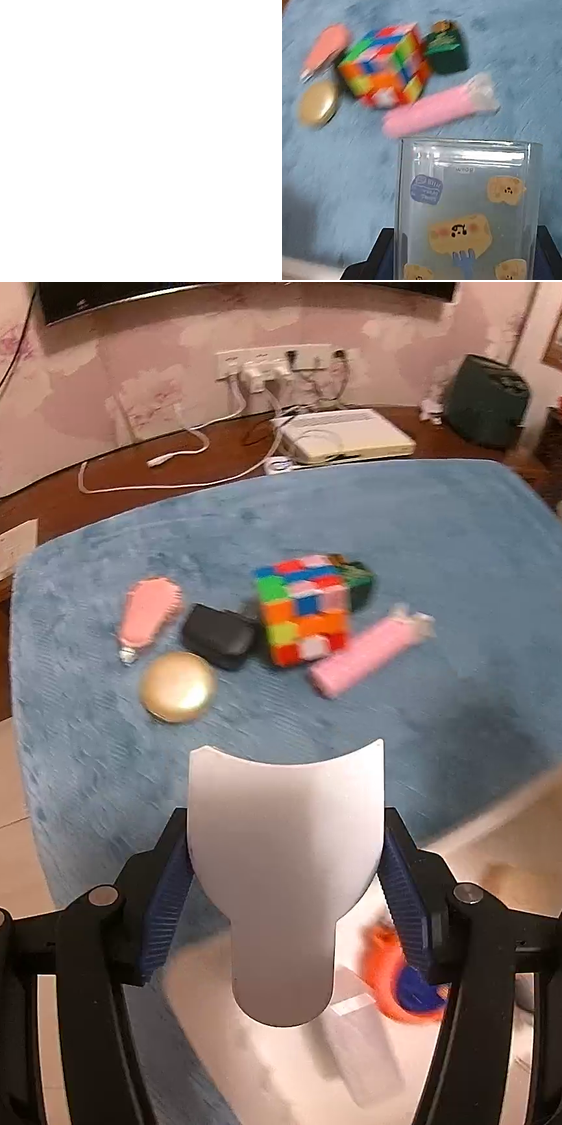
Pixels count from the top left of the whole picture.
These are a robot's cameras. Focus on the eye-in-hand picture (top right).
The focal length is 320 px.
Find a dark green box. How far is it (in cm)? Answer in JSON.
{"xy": [448, 48], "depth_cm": 27.0}
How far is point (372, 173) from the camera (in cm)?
29.4
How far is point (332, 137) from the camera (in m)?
0.319
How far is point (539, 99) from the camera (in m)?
0.272
